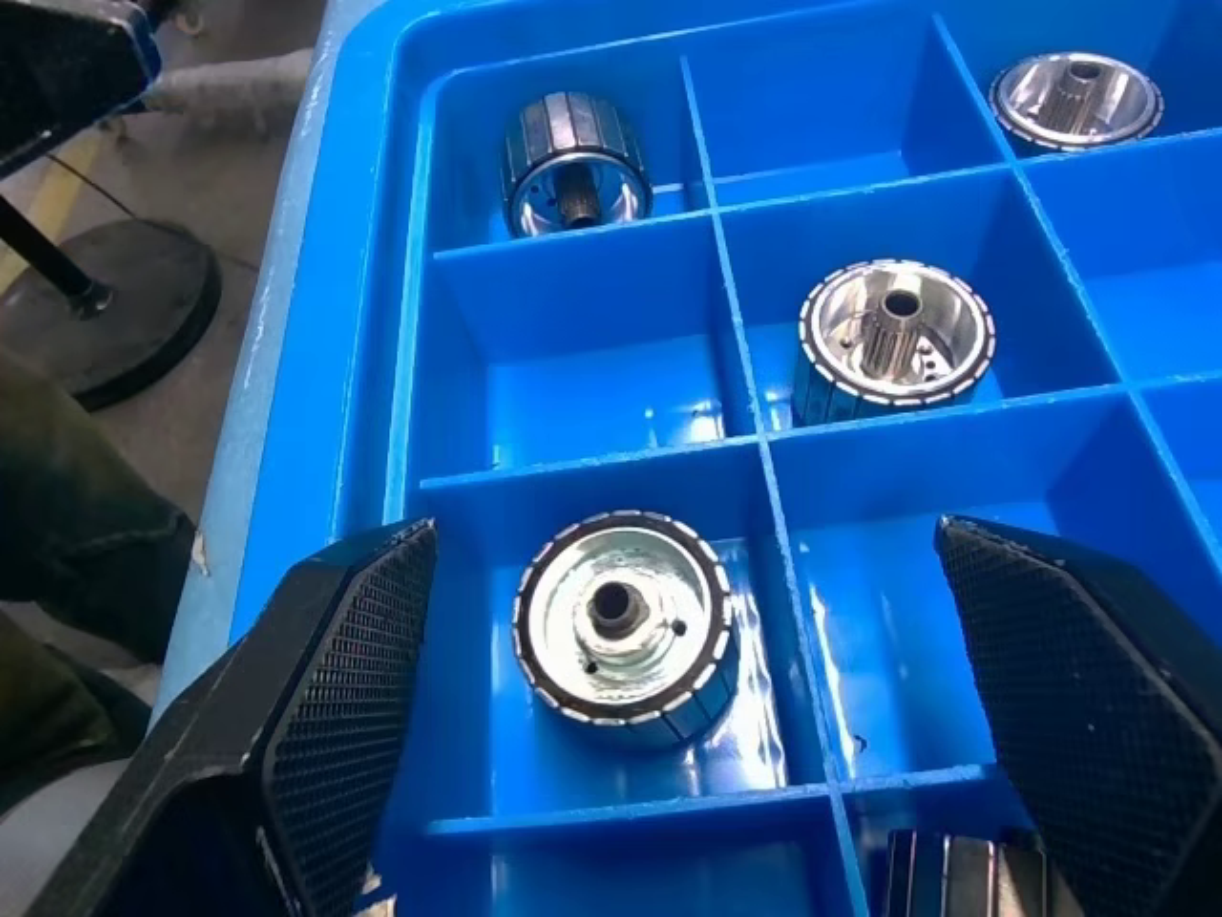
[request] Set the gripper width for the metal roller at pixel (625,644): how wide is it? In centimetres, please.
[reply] about 3.4 centimeters
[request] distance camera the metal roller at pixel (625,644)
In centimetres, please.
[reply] about 11.5 centimeters
